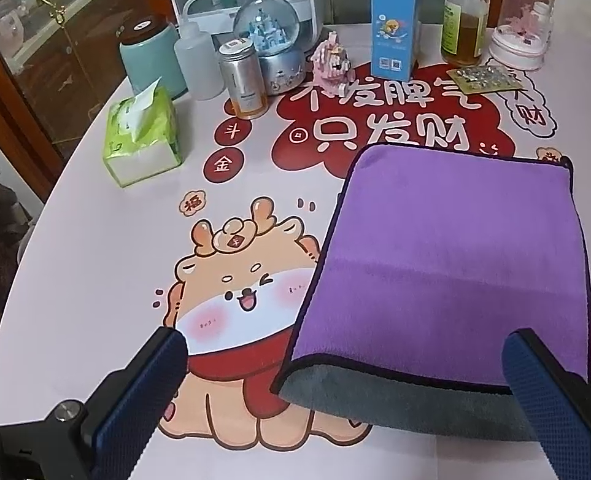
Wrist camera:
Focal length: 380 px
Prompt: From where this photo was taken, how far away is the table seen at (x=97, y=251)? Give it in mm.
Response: 440 millimeters

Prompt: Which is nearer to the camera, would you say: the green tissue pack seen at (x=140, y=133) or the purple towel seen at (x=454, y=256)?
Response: the purple towel

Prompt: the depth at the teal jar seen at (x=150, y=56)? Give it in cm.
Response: 52.1 centimeters

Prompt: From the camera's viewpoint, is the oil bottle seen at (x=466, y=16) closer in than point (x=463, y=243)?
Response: no

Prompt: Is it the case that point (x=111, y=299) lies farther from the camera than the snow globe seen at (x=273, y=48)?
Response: no

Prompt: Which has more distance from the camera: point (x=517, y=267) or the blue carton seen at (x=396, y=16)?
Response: the blue carton seen at (x=396, y=16)

